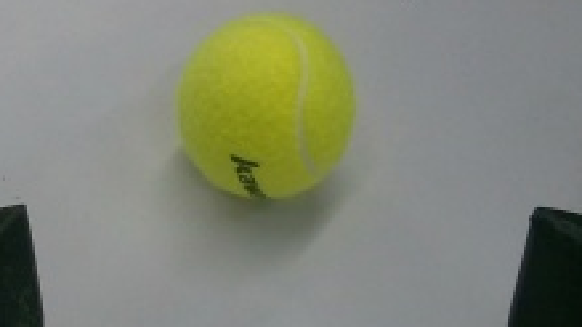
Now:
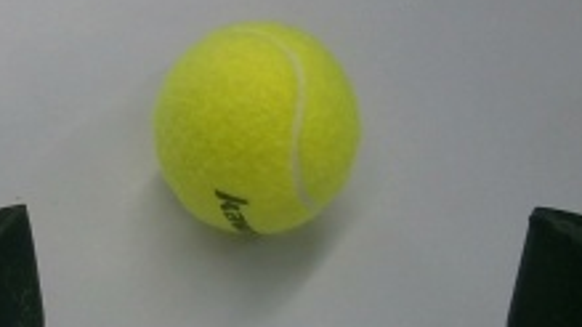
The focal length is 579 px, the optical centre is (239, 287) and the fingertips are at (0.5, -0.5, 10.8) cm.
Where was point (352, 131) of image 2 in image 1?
[349, 105]
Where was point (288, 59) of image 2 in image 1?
[293, 42]
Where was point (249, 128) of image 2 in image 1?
[259, 99]
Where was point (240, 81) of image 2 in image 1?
[252, 60]
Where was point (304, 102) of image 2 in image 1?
[307, 78]
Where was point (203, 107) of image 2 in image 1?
[221, 83]
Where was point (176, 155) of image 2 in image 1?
[197, 125]
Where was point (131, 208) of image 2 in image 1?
[153, 180]
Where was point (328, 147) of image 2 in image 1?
[328, 117]
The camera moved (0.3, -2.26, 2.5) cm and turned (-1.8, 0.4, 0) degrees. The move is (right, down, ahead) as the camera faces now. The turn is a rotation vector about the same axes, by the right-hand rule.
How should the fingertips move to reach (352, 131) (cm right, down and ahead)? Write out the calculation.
Same point in image 1: (349, 105)
Lens distortion: small
Corrected for the turn = (349, 105) rotated by (1.8, -0.4, 0) degrees = (346, 85)
Parallax in y = 85 − 131 = -46 px
Pixels from centre = 85 − 287 = -202 px
Depth = (focal length × move down − pixels from centre × move ahead) ÷ parallax = (579 × (-2.26) − (-202) × 2.5) ÷ (-46) = (-1308.54 − (-505)) ÷ (-46) = -803.54 ÷ (-46) = 17.5 cm
Right of the camera = (x − centre x) × depth ÷ focal length = (352 − 239) × 17.5 ÷ 579 = 3.4 cm
Down from the camera = (y − centre y) × depth ÷ focal length = (131 − 287) × 17.5 ÷ 579 = -4.7 cm
Offset = (right, down, depth) − fingertips = (3.4, -4.7, 17.5) − (0.5, -0.5, 10.8) = (2.9, -4.2, 6.7) cm
Between the fingers? no
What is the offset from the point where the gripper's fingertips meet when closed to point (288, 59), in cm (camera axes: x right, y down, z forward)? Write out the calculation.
Same point in image 1: (293, 42)
Lens distortion: small
Corrected for the turn = (293, 42) rotated by (1.8, -0.4, 0) degrees = (290, 20)
Parallax in y = 20 − 59 = -39 px
Pixels from centre = 20 − 287 = -267 px
Depth = (focal length × move down − pixels from centre × move ahead) ÷ parallax = (579 × (-2.26) − (-267) × 2.5) ÷ (-39) = (-1308.54 − (-667.5)) ÷ (-39) = -641.04 ÷ (-39) = 16.4 cm
Right of the camera = (x − centre x) × depth ÷ focal length = (288 − 239) × 16.4 ÷ 579 = 1.4 cm
Down from the camera = (y − centre y) × depth ÷ focal length = (59 − 287) × 16.4 ÷ 579 = -6.5 cm
Offset = (right, down, depth) − fingertips = (1.4, -6.5, 16.4) − (0.5, -0.5, 10.8) = (0.9, -6.0, 5.6) cm
Between the fingers? no
